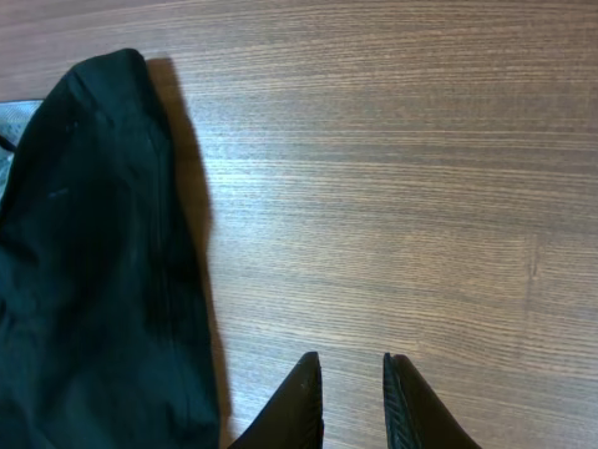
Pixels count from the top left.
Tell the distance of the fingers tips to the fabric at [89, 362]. ~15 in
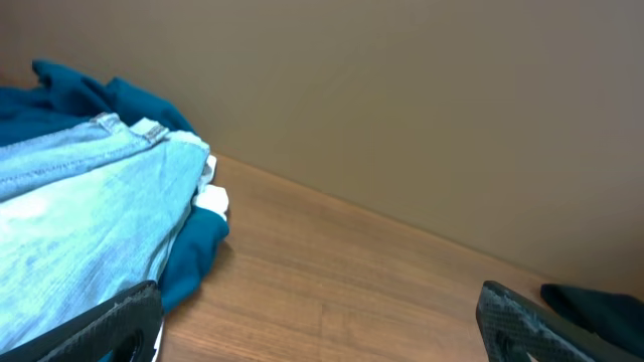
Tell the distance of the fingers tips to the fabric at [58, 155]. ~17 in
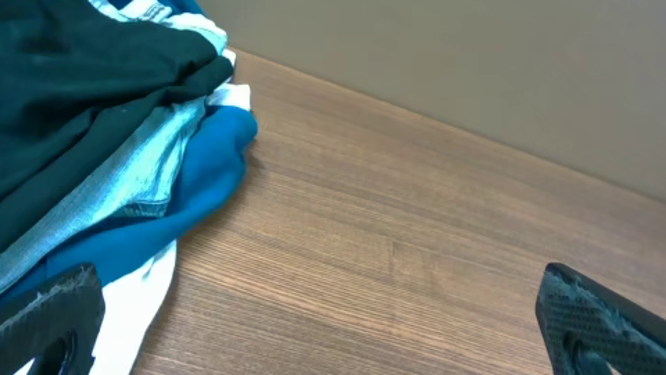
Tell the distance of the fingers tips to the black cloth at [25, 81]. ~12 in
